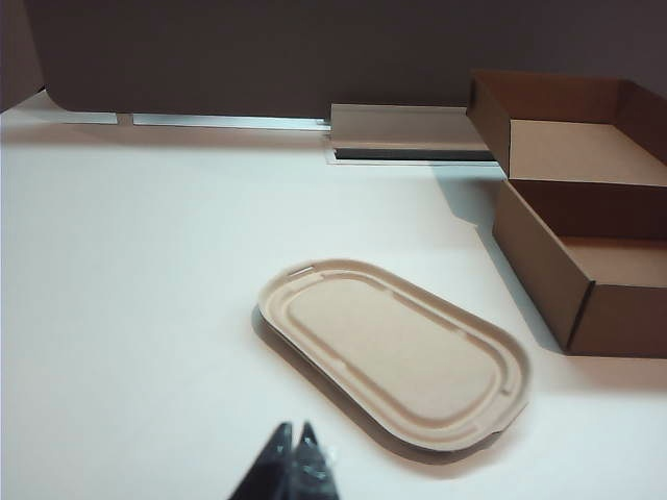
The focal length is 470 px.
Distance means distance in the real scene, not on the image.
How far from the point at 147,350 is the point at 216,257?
0.123 metres

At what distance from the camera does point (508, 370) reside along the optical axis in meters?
0.310

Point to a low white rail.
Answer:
(406, 129)

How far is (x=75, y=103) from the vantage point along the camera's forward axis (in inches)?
28.54

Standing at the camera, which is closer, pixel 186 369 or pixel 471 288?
pixel 186 369

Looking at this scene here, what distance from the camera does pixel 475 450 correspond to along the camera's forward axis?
26.9cm

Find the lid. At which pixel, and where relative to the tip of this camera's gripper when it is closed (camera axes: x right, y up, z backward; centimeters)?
(395, 353), offset (4.6, -3.2, -22.9)

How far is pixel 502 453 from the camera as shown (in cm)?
26.8

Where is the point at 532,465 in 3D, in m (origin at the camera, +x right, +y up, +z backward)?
(0.105, -0.118, -0.263)

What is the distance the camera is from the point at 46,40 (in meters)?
0.673

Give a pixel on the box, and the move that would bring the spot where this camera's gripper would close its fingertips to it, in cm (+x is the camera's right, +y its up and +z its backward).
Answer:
(584,245), offset (25.6, 4.4, -39.1)

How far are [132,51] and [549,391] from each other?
2.274 feet

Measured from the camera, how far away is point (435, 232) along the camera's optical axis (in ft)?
1.628

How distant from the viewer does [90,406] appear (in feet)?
0.917

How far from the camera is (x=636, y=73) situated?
756 mm

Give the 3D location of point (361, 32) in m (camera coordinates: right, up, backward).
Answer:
(0.027, 0.319, -0.693)

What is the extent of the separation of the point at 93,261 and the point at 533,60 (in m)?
0.674

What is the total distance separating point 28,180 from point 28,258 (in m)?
0.185

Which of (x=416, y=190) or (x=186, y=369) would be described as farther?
(x=416, y=190)

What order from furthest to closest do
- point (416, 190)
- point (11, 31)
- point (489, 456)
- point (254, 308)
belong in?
point (11, 31) → point (416, 190) → point (254, 308) → point (489, 456)
